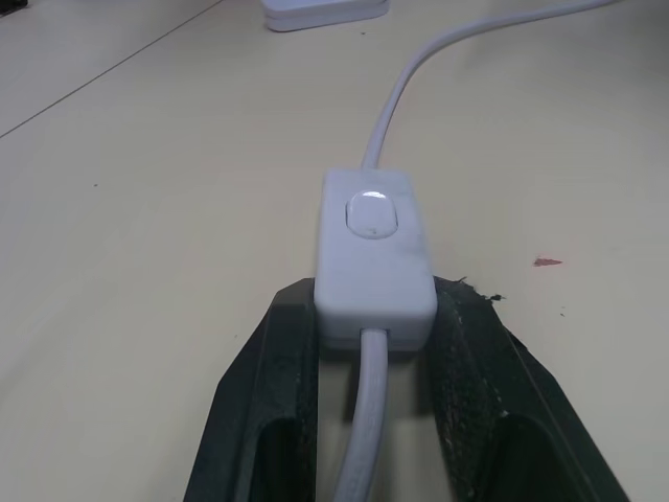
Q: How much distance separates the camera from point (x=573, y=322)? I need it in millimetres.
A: 96 mm.
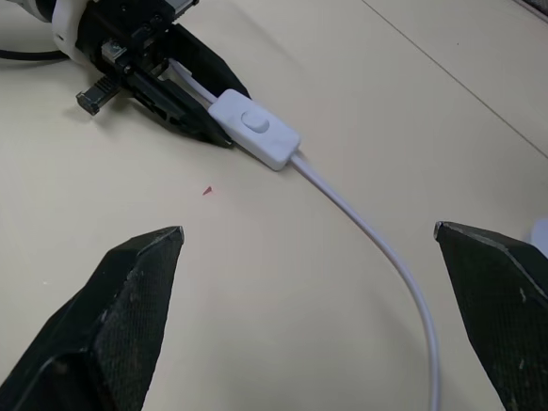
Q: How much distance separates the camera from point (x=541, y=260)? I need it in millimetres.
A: 71 mm.
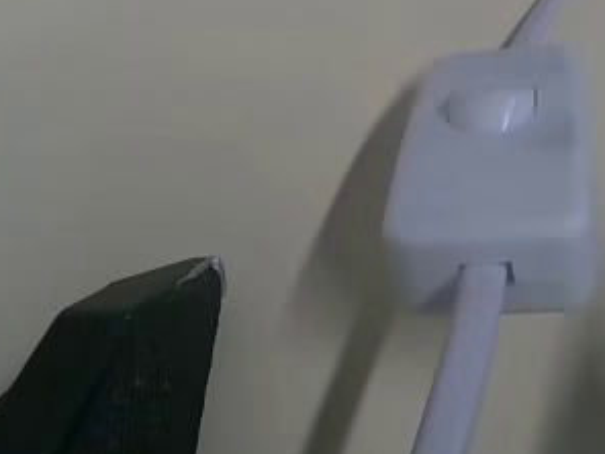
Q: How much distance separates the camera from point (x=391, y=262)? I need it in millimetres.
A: 98 mm.
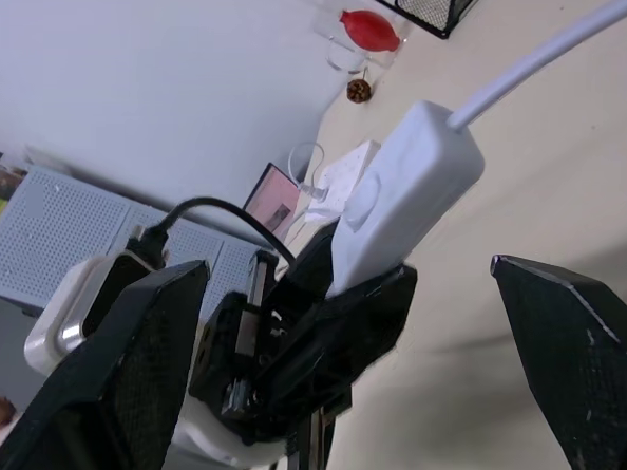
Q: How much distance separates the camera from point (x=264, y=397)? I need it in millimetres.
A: 137 mm.
